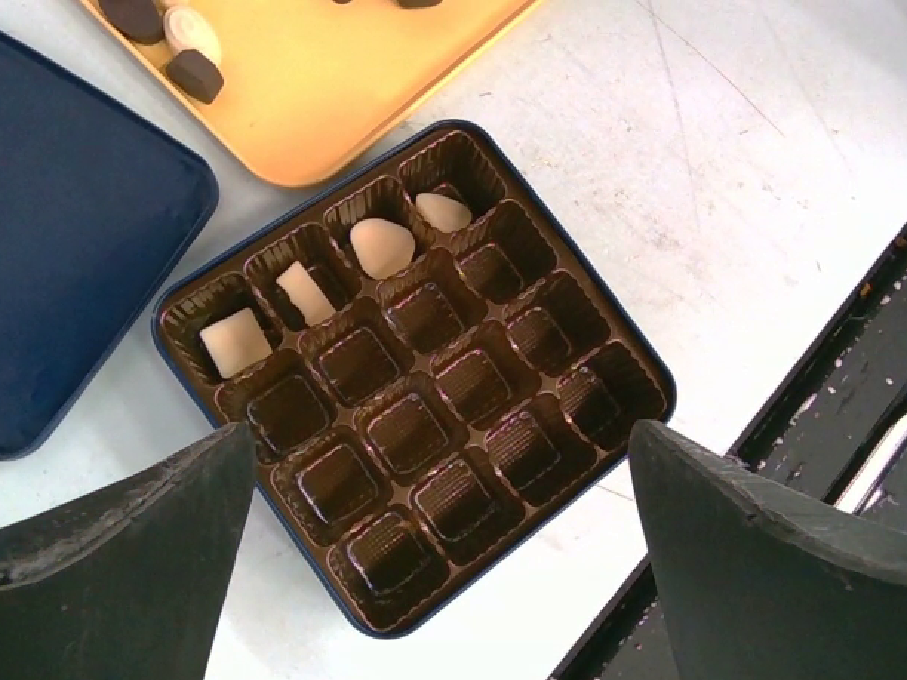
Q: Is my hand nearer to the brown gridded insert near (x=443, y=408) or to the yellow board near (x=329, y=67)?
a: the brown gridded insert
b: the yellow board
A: a: the brown gridded insert
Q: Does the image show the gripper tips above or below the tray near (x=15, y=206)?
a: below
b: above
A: a: below
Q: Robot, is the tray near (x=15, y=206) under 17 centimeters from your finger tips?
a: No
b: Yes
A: a: No
